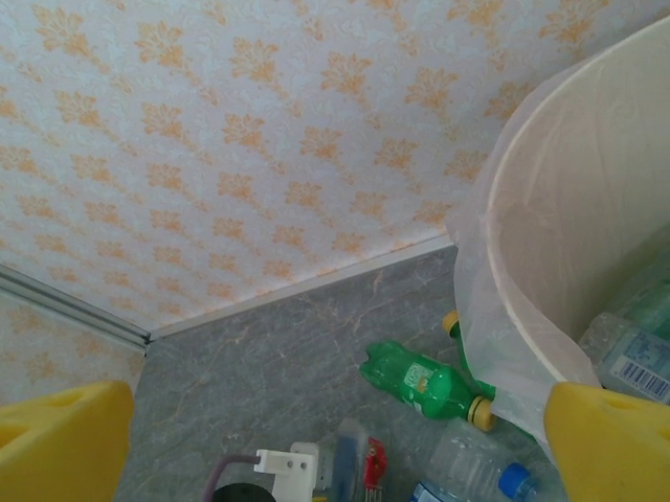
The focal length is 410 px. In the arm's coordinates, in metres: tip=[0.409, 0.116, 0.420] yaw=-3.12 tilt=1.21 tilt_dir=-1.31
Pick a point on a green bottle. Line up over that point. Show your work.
Green bottle: pixel (424, 382)
Going straight down, the gripper lands: below the picture
Error right in the picture ~ -0.106 m
Error up in the picture ~ 0.137 m
Picture right, in the arm's axes = (cos(yaw), sin(yaw)) = (cos(-3.12), sin(-3.12)) = (-1.000, -0.022)
Picture up, in the arm's axes = (-sin(yaw), cos(yaw)) = (0.022, -1.000)
Move = error right * picture right + error up * picture up = -0.106 * (-1.000, -0.022) + 0.137 * (0.022, -1.000) = (0.109, -0.135) m
Goal = tip + move = (0.409, 0.116) + (0.109, -0.135) = (0.518, -0.019) m
Length of the move = sqrt(0.109**2 + (-0.135)**2) = 0.174 m
Already lined up (within 0.02 m)? 0.174 >= 0.02, so no
